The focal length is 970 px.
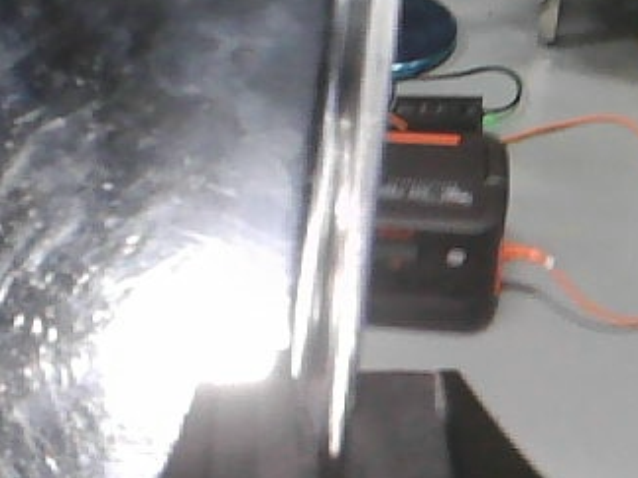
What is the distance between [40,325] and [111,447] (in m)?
0.028

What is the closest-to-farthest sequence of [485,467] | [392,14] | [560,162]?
[485,467] → [392,14] → [560,162]

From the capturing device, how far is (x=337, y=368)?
0.125 metres

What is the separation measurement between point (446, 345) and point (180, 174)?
172.4cm

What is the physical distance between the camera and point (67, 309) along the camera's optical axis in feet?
0.626

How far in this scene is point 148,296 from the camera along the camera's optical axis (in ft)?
0.619

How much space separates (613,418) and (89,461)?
1.093 meters

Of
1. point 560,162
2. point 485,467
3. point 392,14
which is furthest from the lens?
point 560,162

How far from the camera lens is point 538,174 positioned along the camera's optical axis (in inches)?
64.70

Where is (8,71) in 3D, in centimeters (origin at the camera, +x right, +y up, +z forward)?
(-6.8, 3.7, 21.3)

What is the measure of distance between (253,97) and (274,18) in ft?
0.059

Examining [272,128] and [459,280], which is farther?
[459,280]

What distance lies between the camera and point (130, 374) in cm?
18.6

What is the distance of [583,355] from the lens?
122.3 centimetres

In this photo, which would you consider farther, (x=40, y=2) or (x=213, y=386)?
(x=40, y=2)

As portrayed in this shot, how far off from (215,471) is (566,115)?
1798mm

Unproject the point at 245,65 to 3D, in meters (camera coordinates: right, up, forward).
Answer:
(-0.015, 0.036, 0.199)

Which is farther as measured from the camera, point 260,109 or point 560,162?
point 560,162

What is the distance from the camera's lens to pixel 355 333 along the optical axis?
13.7cm

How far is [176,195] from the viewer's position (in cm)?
19.4

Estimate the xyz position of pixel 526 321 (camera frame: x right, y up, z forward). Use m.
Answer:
(0.265, -0.105, 1.261)

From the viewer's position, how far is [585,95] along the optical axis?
1.845 meters

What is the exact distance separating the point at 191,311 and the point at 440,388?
7.8 centimetres
